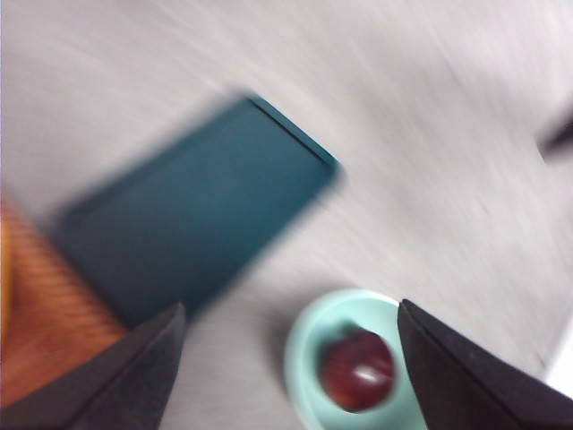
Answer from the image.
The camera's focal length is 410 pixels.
what's the side-to-side gap from the fingers to the plum seen at (358, 371)
Measure in mm. Number only. Positive means right.

48

Give the up/down error between the gripper's forward axis and the plum seen at (358, 371), measured in the wrist camera view. Measure in mm. Number only. Count down as positive.

146

How much farther forward along the gripper's pointing direction is the plum seen at (358, 371) than the fingertips? Measure in mm. Number only.

141

